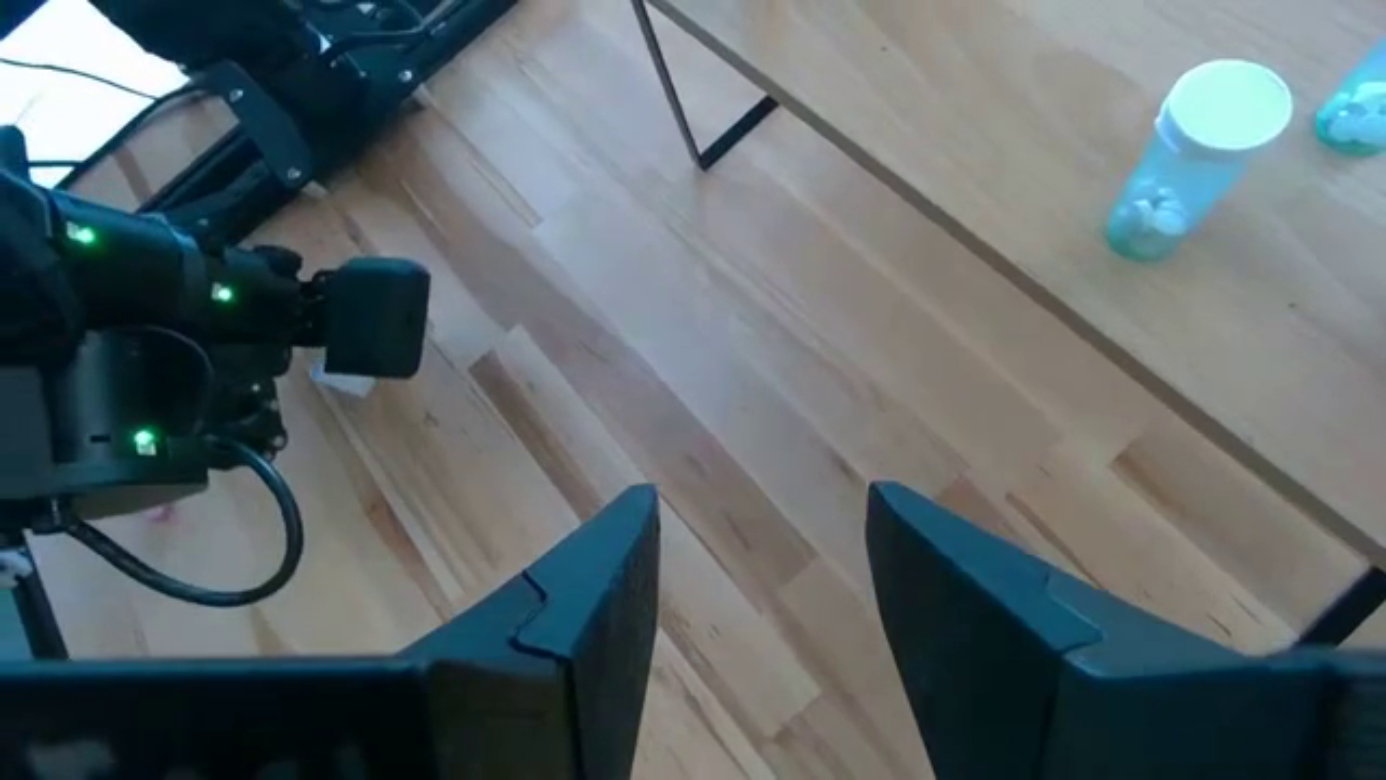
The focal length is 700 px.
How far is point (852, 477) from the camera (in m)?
0.370
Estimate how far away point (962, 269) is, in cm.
38.9
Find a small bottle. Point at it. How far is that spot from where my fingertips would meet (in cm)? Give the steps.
Where the fingertips would meet: pixel (776, 511), depth ≈ 10.9 cm
Small bottle: pixel (1228, 105), depth ≈ 17.0 cm
Forward = object depth - fingertip depth = 17.0 - 10.9 = 6.1 cm
Right of the fingertips ≈ 11.7 cm
Down from the fingertips ≈ -8.9 cm
Straight-line distance = √(forward² + right² + down²) = √(6.1² + 11.7² + (-8.9)²) = 15.9 cm
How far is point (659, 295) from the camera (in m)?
0.426
